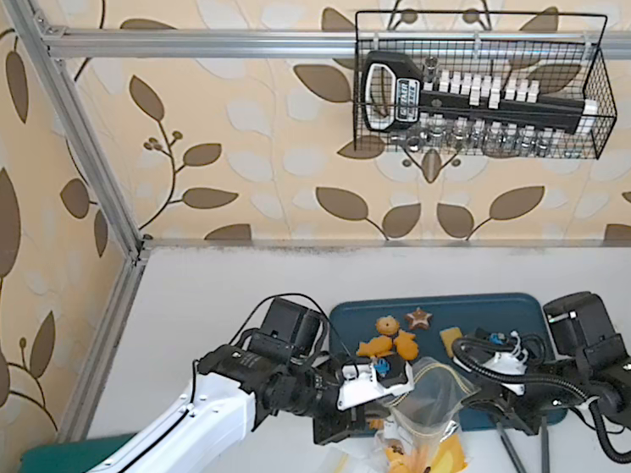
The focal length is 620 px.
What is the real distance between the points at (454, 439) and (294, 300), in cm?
33.3
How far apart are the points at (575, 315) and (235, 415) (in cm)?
36.1
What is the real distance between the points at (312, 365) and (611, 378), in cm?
31.8
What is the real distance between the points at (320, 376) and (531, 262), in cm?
63.7
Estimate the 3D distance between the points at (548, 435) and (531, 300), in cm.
27.7
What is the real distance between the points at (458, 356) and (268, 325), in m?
0.210
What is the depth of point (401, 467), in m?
0.885
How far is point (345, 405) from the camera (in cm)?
72.8
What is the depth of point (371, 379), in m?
0.702
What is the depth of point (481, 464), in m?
0.933
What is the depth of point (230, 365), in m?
0.614
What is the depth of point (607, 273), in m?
1.251
